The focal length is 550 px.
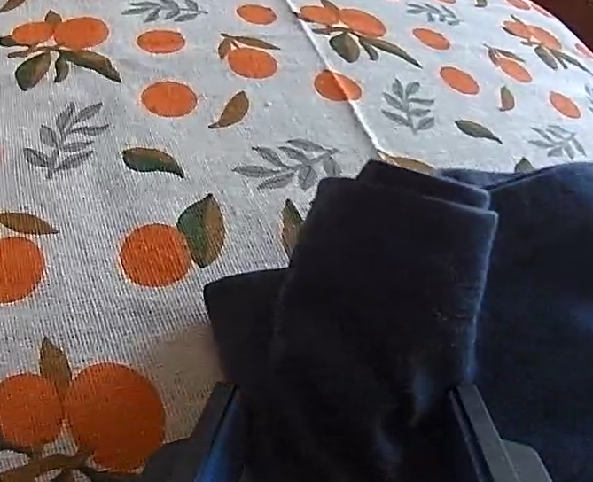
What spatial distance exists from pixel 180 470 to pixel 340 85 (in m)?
0.171

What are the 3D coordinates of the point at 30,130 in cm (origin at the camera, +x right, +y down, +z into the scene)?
(-9.2, -3.8, 17.1)

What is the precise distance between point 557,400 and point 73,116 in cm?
17.5

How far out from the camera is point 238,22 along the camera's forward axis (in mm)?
235

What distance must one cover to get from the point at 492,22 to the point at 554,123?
0.308 ft

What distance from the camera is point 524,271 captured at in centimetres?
14.1

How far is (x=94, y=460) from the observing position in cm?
11.3

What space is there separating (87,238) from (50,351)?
0.120ft

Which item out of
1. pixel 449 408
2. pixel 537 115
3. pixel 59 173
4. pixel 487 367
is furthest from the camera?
pixel 537 115

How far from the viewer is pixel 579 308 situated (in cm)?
13.2

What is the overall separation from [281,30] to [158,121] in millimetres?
85

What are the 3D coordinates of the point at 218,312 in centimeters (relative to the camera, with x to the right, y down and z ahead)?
(-2.0, 1.8, 13.9)

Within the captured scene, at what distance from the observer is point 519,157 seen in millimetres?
219

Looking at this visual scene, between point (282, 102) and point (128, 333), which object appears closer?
point (128, 333)

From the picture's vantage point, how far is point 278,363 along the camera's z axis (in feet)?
0.393

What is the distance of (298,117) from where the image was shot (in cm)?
20.1

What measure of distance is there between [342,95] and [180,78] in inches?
2.55

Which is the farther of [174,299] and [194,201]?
[194,201]

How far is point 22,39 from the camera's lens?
20.0 cm

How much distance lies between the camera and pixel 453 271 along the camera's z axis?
0.359 feet

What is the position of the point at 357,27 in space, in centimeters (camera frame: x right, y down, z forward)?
(2.8, -10.6, 25.5)

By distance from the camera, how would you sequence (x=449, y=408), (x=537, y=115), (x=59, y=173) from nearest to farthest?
1. (x=449, y=408)
2. (x=59, y=173)
3. (x=537, y=115)

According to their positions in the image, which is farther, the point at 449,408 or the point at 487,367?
the point at 487,367
